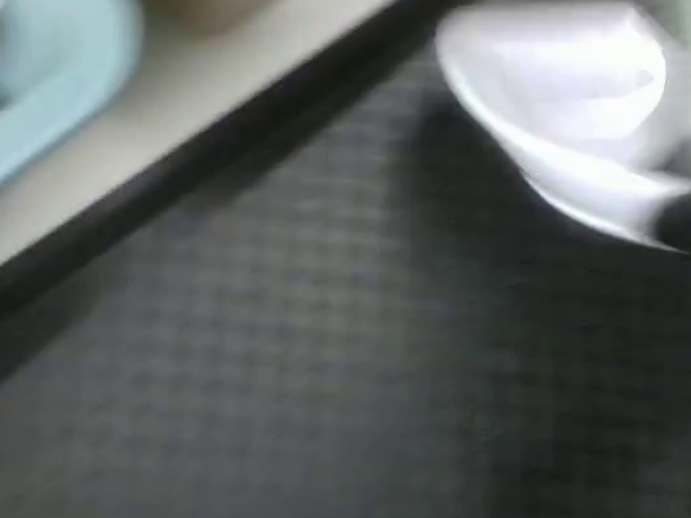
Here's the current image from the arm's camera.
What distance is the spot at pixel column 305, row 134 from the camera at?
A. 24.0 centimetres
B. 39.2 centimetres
B
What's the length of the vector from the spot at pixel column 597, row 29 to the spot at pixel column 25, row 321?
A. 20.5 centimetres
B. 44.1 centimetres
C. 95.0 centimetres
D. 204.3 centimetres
A
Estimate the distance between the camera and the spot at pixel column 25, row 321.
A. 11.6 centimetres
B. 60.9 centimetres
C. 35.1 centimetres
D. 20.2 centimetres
C
